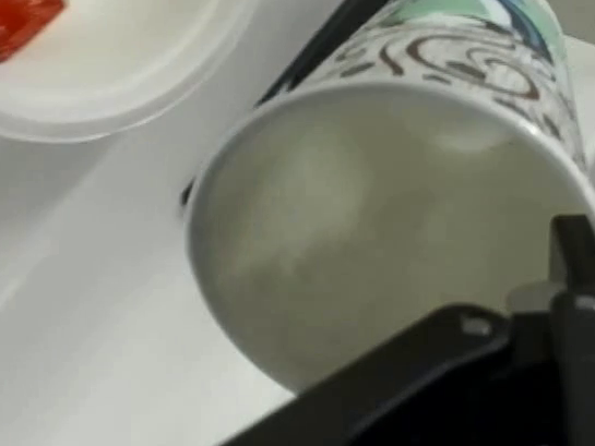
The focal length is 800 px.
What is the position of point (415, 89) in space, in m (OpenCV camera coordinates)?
(0.021, -0.024, 0.144)

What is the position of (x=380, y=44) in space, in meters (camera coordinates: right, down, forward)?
(0.017, -0.037, 0.165)

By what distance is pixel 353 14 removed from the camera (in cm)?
44.6

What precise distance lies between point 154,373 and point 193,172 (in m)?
0.12

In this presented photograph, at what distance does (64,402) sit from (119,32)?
0.19m

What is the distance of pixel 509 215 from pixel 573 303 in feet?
0.27

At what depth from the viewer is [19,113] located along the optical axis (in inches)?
10.56

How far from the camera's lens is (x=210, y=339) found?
48.6cm

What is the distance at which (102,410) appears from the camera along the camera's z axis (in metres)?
0.44

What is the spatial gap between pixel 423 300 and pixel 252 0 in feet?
0.54

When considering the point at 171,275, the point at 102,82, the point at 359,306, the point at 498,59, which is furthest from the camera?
the point at 171,275

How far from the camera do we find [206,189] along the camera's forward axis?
0.538ft

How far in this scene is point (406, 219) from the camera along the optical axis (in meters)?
0.21

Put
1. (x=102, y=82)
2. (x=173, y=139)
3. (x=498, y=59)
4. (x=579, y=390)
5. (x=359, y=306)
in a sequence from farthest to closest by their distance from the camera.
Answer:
(x=173, y=139) → (x=102, y=82) → (x=359, y=306) → (x=498, y=59) → (x=579, y=390)

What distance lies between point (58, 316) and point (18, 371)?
28mm

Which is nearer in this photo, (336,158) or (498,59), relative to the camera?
(498,59)

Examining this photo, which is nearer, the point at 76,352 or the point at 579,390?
the point at 579,390

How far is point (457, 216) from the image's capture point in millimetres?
209

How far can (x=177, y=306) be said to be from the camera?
45.0cm

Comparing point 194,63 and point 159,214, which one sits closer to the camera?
point 194,63

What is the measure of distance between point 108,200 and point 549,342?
0.29 metres

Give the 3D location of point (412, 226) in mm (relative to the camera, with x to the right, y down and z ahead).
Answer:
(30, 1, 212)

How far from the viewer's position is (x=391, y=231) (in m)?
0.21
